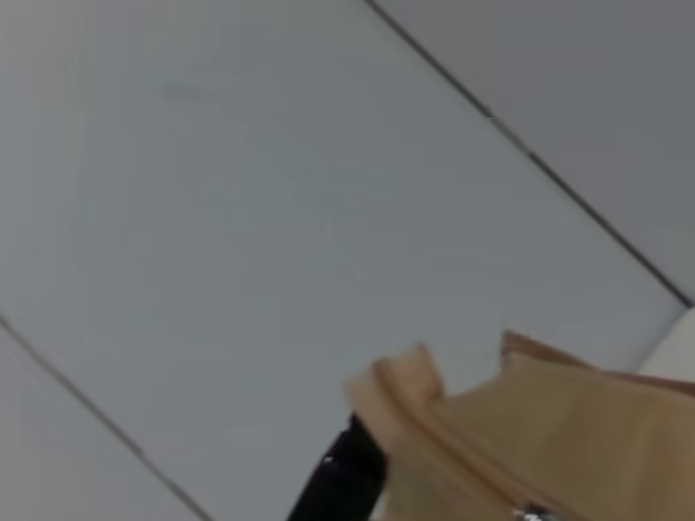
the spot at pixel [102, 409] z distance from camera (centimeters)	81.1
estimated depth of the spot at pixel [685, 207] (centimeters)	82.2
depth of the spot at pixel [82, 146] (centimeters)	82.7
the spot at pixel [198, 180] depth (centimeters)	84.4
